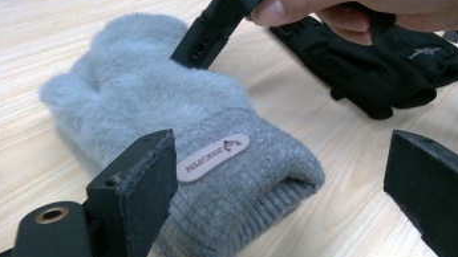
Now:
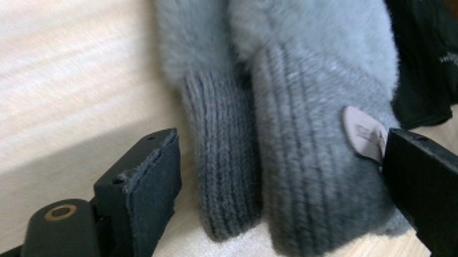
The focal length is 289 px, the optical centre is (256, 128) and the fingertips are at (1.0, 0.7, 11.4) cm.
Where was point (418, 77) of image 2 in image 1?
[389, 74]
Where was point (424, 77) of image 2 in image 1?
[393, 73]
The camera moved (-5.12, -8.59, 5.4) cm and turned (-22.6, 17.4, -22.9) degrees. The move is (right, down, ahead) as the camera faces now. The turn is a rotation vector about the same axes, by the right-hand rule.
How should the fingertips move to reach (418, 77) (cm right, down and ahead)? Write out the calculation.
Same point in image 1: (389, 74)
Lens distortion: small
Without the rotation = (389, 74) rotated by (22.6, -17.4, 22.9) degrees = (337, -1)
Parallax in x = 337 − 418 = -81 px
Pixels from centre = 337 − 256 = 81 px
Depth = (focal length × move right − pixels from centre × move ahead) / parallax = (289 × (-5.12) − 81 × 5.4) / (-81) = (-1479.68 − 437.4) / (-81) = -1917.08 / (-81) = 23.7 cm
Right of the camera = (x − centre x) × depth / focal length = (418 − 256) × 23.7 / 289 = 13.3 cm
Down from the camera = (y − centre y) × depth / focal length = (77 − 128) × 23.7 / 289 = -4.2 cm
Offset = (right, down, depth) − fingertips = (13.3, -4.2, 23.7) − (1.0, 0.7, 11.4) = (12.3, -4.9, 12.3) cm
Between the fingers? no
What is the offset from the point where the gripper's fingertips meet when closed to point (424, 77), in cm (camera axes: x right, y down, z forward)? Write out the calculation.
Same point in image 1: (393, 73)
Lens distortion: small
Without the rotation = (393, 73) rotated by (22.6, -17.4, 22.9) degrees = (341, 0)
Parallax in x = 341 − 424 = -83 px
Pixels from centre = 341 − 256 = 85 px
Depth = (focal length × move right − pixels from centre × move ahead) / parallax = (289 × (-5.12) − 85 × 5.4) / (-83) = (-1479.68 − 459) / (-83) = -1938.68 / (-83) = 23.4 cm
Right of the camera = (x − centre x) × depth / focal length = (424 − 256) × 23.4 / 289 = 13.6 cm
Down from the camera = (y − centre y) × depth / focal length = (77 − 128) × 23.4 / 289 = -4.1 cm
Offset = (right, down, depth) − fingertips = (13.6, -4.1, 23.4) − (1.0, 0.7, 11.4) = (12.6, -4.8, 12.0) cm
Between the fingers? no
